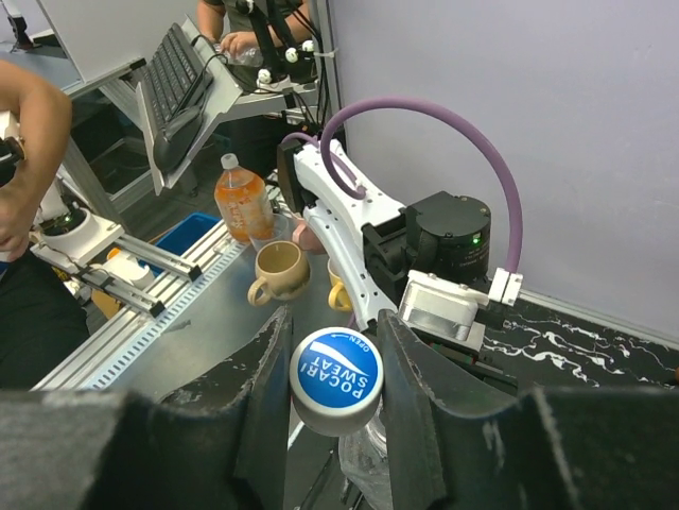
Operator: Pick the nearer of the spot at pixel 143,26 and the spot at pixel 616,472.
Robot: The spot at pixel 616,472
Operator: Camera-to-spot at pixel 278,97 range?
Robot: Approximately 74.9 centimetres
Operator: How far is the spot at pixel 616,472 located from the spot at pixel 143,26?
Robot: Approximately 252.6 centimetres
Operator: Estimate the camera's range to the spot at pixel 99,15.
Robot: Approximately 186.0 centimetres
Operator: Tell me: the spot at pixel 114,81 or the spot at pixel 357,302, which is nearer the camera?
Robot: The spot at pixel 357,302
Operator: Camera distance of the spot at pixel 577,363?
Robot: Approximately 65.5 centimetres
